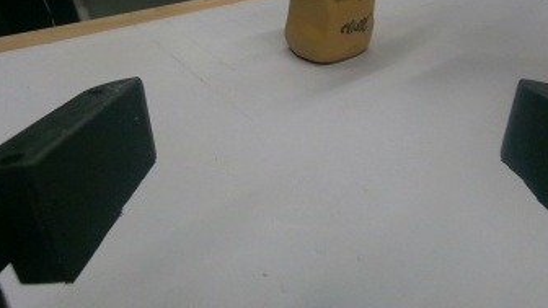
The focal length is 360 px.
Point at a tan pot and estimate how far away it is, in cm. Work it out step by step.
Location: (330, 22)
Opposite edges: (290, 5), (372, 14)
Size in the image = sqrt((372 - 290)^2 + (14 - 5)^2) = 82 px
Actual size: about 7.4 cm
Distance = focal length * actual size / size in the image = 360 * 7.4 / 82 = 32.5 cm
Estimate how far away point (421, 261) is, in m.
0.163
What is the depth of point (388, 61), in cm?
33.0
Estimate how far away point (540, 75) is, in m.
0.320
